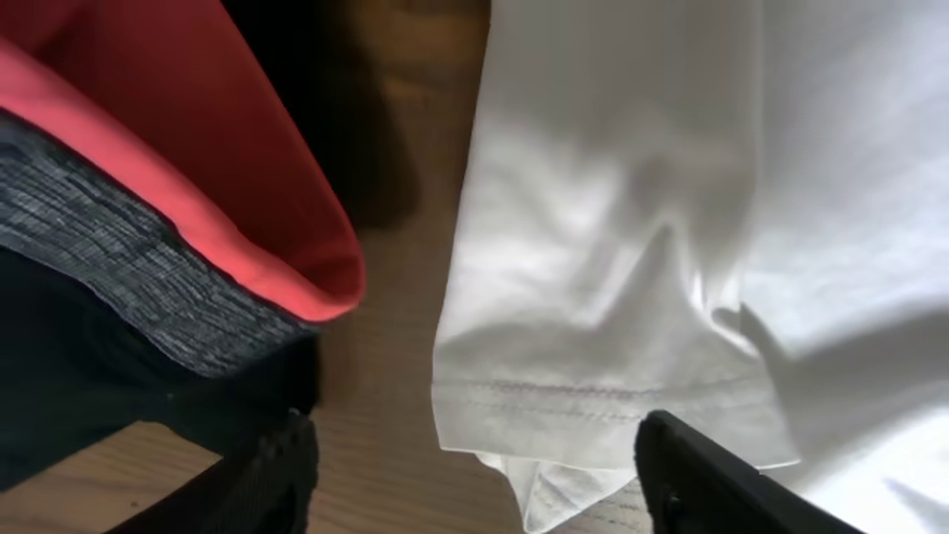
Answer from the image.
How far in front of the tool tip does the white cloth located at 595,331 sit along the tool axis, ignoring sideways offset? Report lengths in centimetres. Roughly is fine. 5 cm.
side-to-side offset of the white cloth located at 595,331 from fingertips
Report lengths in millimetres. Right by 36 mm.
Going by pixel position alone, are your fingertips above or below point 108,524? Above.
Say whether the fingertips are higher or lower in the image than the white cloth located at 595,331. Lower.
